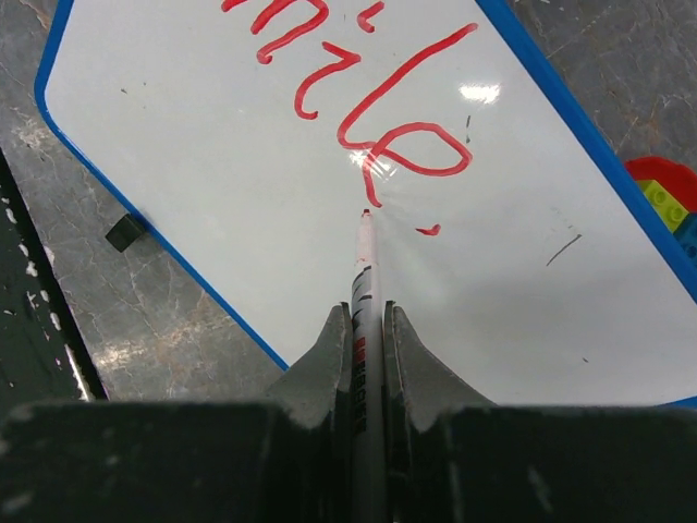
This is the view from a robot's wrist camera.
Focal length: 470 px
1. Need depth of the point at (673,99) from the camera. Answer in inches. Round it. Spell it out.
twelve inches
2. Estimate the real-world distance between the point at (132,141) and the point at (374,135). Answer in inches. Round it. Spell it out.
five inches
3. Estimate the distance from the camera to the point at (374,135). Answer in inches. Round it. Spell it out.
seven inches
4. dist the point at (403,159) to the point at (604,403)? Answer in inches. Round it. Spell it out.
six inches
